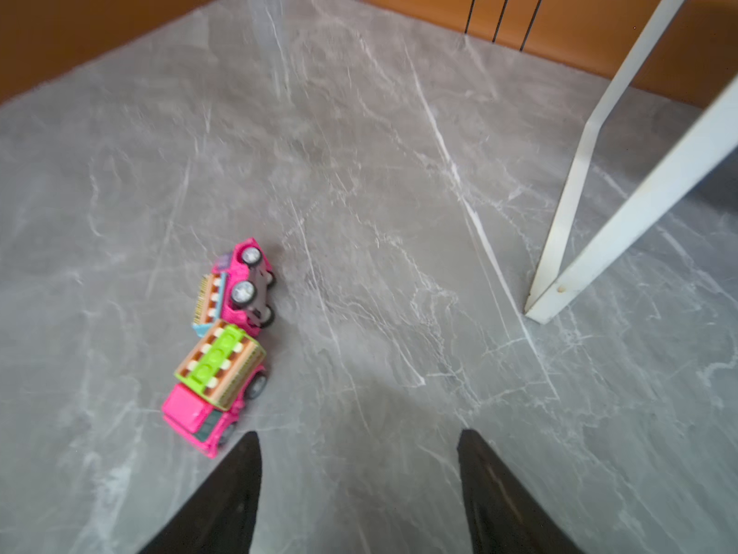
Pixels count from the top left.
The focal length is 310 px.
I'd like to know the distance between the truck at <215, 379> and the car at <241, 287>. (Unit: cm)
roughly 4.3 centimetres
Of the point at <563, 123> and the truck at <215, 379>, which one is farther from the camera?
I think the point at <563, 123>.
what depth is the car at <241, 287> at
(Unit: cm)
Around 15.7 centimetres.
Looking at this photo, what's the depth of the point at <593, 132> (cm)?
The point at <593, 132> sits about 27.1 centimetres away.
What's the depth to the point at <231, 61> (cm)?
Somewhere near 31.8 centimetres.
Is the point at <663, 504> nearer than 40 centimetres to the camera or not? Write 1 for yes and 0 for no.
1
